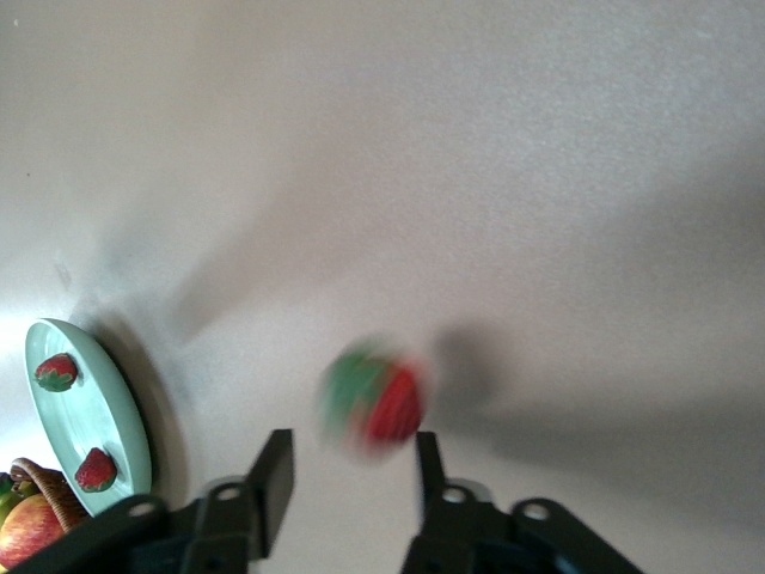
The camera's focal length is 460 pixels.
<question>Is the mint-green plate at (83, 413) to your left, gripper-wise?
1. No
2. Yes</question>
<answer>2</answer>
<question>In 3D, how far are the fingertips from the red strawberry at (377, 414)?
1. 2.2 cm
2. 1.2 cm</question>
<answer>1</answer>
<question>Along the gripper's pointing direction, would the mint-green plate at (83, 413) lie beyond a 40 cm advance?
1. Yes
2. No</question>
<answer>2</answer>
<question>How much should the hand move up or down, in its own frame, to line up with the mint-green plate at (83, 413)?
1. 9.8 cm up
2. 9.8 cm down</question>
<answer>2</answer>
